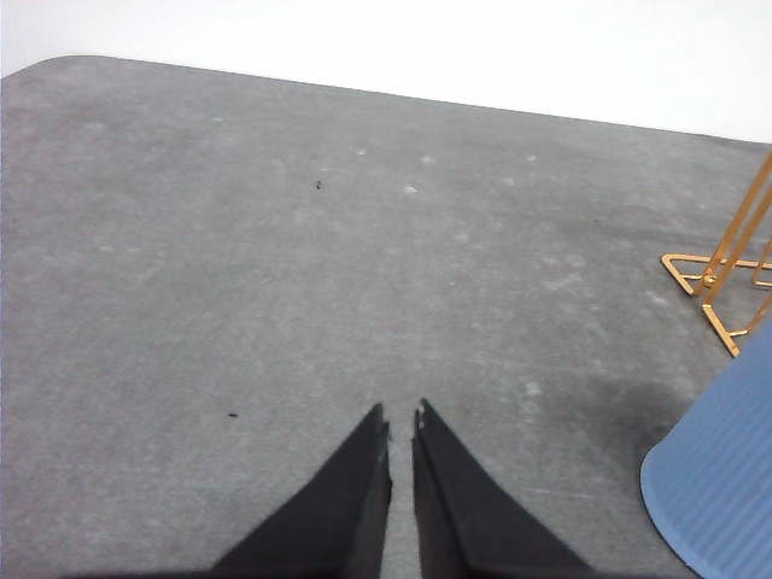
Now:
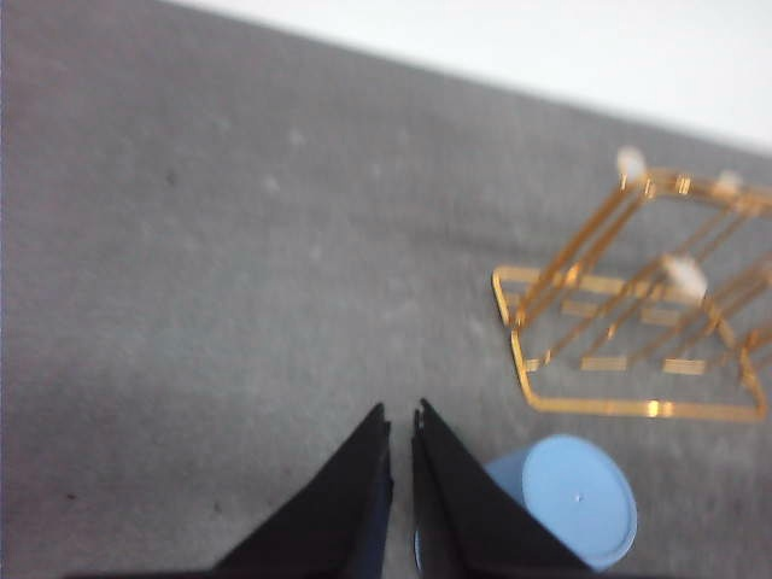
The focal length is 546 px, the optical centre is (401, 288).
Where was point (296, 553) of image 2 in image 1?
on the gripper
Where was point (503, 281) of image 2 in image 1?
[675, 263]
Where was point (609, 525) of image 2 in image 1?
out of view
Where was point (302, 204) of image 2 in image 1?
[442, 203]
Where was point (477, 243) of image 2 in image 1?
[633, 232]
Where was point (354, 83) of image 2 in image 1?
[476, 128]
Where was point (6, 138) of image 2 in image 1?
[175, 159]
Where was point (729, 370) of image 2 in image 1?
out of view
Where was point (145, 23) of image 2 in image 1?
[289, 97]
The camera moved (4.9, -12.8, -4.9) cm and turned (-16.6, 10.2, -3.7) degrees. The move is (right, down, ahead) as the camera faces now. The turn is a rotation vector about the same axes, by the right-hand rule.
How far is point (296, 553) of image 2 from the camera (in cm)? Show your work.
In image 1: it moves with the camera, so can't triangulate
Depth by eye ~ 7.2 cm
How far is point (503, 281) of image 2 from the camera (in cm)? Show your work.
In image 1: (675, 263)
Lens distortion: small
Without the rotation = (675, 263) rotated by (16.6, -10.2, 3.7) degrees = (578, 120)
Shift in y = 120 - 281 = -161 px
Pixels from centre = 120 - 288 = -168 px
Depth = (focal length * move down - pixels from centre * move ahead) / shift = (546 * (-12.8) - (-168) * (-4.9)) / (-161) = (-6988.8 - 823.2) / (-161) = -7812 / (-161) = 48.5 cm
